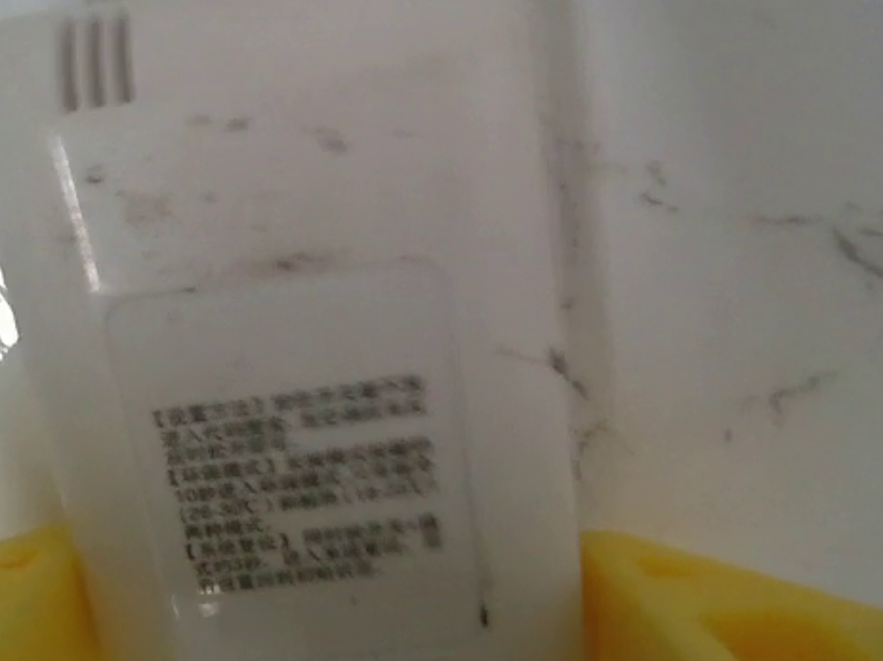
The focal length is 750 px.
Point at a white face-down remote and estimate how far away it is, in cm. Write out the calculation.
Position in the image: (298, 305)
Edge pixels: (24, 354), (564, 334)
Apparent size = √((564 - 24)² + (354 - 334)²) = 540 px
Real size ≈ 5.2 cm
Depth = focal length · real size / apparent size = 750 · 5.2 / 540 = 7.2 cm
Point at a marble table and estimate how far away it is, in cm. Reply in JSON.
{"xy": [754, 94], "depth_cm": 8.0}
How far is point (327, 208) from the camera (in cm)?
6.6
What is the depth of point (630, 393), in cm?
8.9
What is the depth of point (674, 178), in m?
0.082
